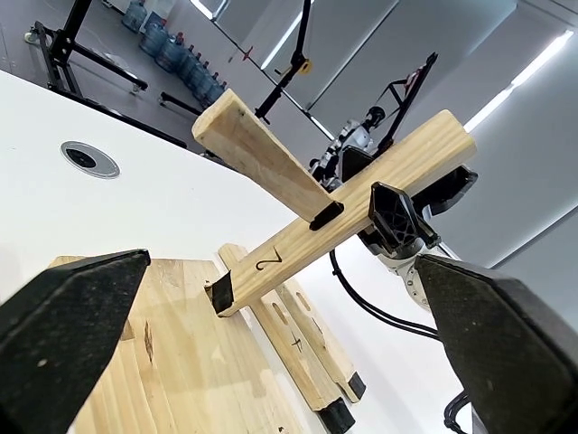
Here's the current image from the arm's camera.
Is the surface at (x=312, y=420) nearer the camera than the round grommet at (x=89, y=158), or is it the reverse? The surface at (x=312, y=420).
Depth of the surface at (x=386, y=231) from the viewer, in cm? 20.1 cm.
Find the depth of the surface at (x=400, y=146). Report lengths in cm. 19.9 cm.
